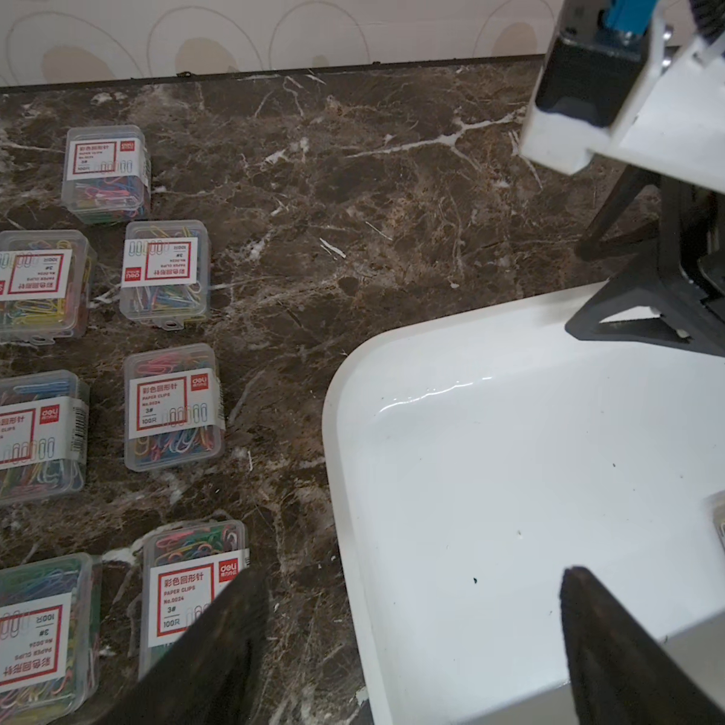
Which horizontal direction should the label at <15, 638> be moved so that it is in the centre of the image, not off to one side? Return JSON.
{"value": "right"}
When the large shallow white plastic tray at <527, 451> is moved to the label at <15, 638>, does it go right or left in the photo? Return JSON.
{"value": "left"}
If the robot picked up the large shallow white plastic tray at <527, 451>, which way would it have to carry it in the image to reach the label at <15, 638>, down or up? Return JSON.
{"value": "down"}
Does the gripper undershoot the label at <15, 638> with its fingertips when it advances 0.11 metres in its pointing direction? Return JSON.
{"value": false}
